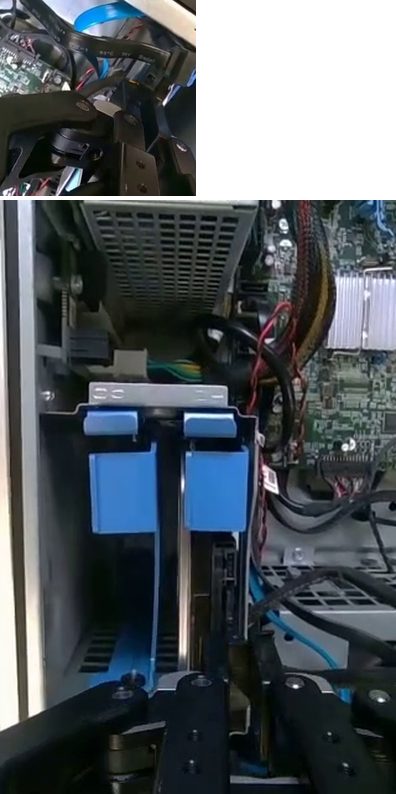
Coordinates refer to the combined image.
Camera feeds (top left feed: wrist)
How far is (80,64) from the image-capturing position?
0.292 metres

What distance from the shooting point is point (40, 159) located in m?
0.107

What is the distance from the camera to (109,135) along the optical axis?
11.4 cm

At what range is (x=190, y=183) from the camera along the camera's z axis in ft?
0.320

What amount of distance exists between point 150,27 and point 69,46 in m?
0.049

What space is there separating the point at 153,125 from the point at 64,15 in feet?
0.329

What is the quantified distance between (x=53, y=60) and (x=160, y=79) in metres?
0.163

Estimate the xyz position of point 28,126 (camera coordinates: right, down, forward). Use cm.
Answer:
(-2.0, 0.8, 9.3)

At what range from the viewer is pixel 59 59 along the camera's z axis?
0.301 metres

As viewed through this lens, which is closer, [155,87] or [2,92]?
[155,87]

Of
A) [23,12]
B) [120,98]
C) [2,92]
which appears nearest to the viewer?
[120,98]

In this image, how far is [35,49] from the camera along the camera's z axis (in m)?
0.293

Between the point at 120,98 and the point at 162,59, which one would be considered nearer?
the point at 162,59

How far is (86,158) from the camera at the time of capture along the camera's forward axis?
0.113 meters

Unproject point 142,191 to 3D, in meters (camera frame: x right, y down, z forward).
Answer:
(0.012, 0.026, 0.086)

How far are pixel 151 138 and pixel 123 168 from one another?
0.049m

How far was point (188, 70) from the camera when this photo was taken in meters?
0.122
